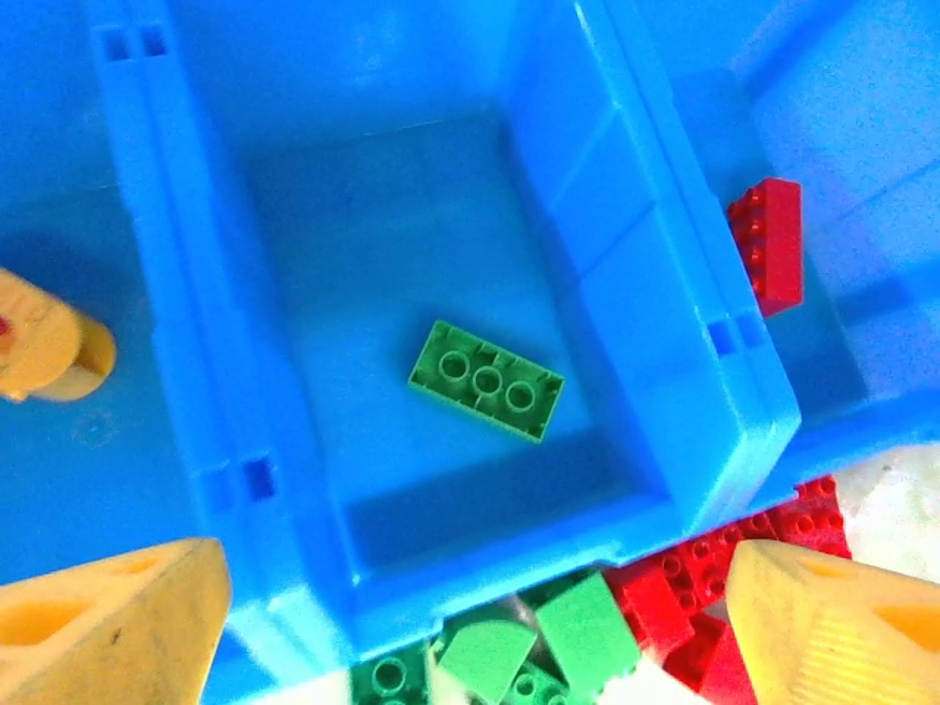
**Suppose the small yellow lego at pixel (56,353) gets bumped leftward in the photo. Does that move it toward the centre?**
no

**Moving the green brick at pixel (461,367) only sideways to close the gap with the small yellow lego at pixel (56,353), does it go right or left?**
left

